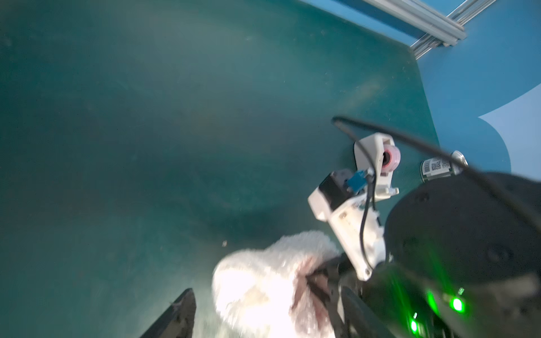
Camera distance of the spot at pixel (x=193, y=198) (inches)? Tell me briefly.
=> Along the camera's viewing axis, the spot at pixel (x=193, y=198) is 9.5 in out.
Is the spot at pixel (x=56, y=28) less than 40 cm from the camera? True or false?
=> True.
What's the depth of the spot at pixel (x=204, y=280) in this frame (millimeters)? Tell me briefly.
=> Along the camera's viewing axis, the spot at pixel (x=204, y=280) is 229 mm out.
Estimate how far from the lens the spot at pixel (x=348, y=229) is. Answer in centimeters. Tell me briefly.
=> The depth of the spot at pixel (x=348, y=229) is 16.7 cm.
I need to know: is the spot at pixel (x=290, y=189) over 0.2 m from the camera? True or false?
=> True.
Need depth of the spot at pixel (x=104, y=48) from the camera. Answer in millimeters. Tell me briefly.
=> The spot at pixel (x=104, y=48) lies at roughly 231 mm from the camera.
